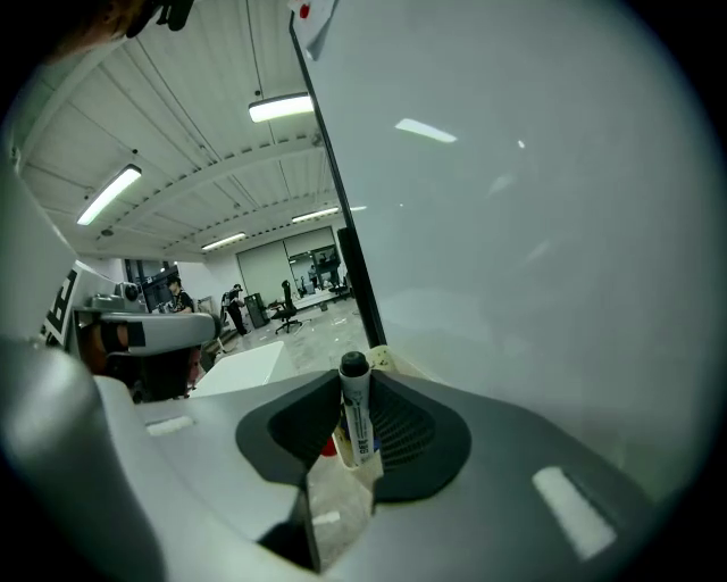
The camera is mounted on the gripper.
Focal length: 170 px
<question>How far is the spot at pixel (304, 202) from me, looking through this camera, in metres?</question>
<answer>Close to 3.629 m.</answer>
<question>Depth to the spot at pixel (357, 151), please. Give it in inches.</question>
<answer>I'd estimate 5.6 in.</answer>
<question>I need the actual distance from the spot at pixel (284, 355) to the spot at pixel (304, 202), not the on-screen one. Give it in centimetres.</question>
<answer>Estimated: 343.9 cm.</answer>
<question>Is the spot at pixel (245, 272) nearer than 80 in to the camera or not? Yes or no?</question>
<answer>no</answer>
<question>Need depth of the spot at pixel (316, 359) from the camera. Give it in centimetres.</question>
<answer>Its depth is about 222.4 cm.</answer>
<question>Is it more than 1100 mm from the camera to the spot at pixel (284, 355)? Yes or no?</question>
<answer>yes</answer>
